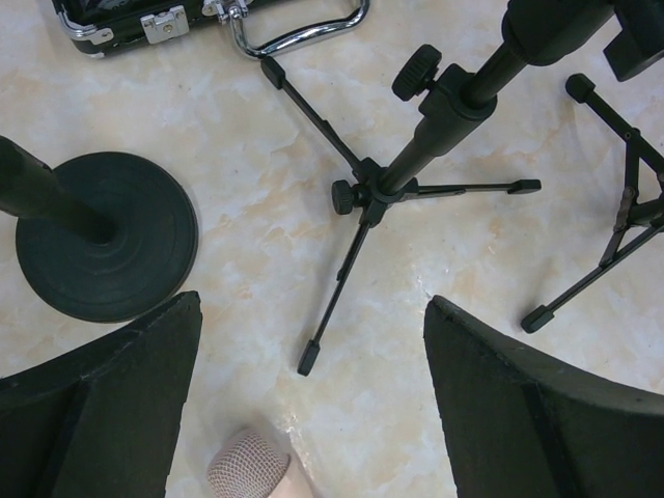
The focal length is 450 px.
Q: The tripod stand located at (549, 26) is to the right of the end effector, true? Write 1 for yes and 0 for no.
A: 1
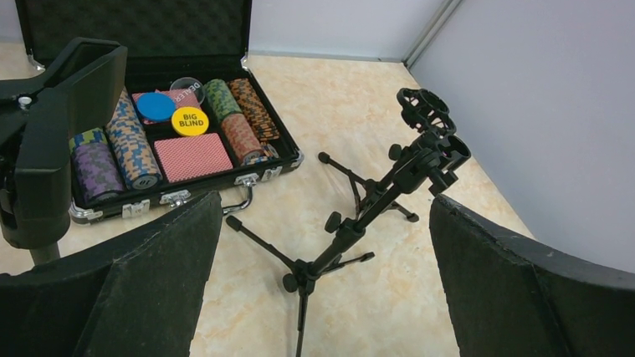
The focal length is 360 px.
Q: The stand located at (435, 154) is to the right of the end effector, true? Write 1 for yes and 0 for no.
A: 1
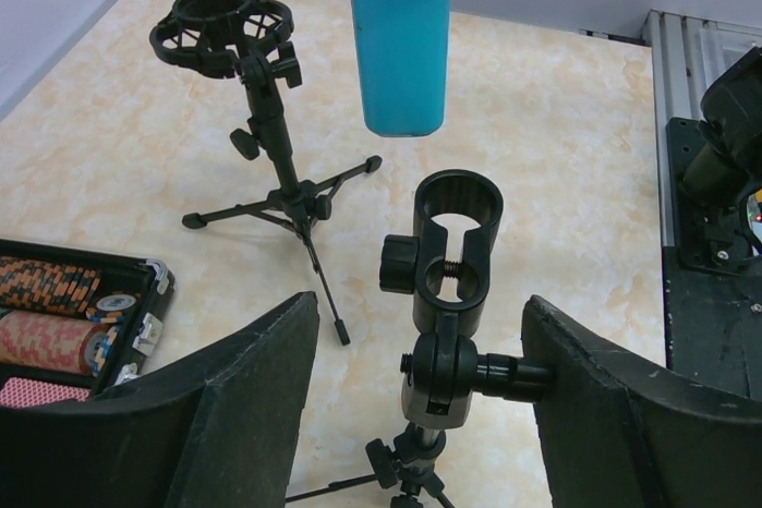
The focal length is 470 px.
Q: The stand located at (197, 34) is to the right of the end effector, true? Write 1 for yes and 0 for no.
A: 0
